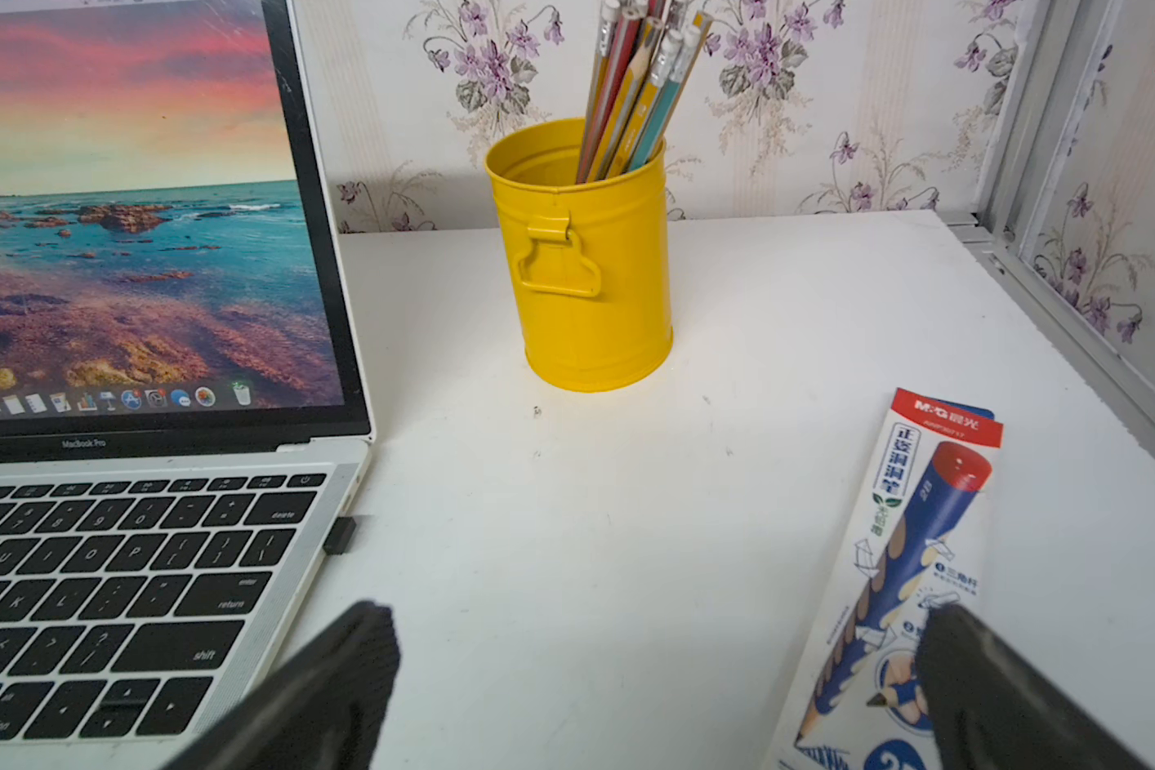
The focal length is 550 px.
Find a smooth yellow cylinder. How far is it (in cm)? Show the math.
Location: (583, 234)
Edge pixels: (506, 258), (667, 252)
Size in the image = √((667 - 506)² + (258 - 252)²) = 161 px
Real size ≈ 8.0 cm
Distance = focal length × real size / size in the image = 550 × 8.0 / 161 = 27.3 cm
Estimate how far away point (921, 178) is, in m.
0.477
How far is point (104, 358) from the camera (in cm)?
27.1
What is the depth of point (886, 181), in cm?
47.7
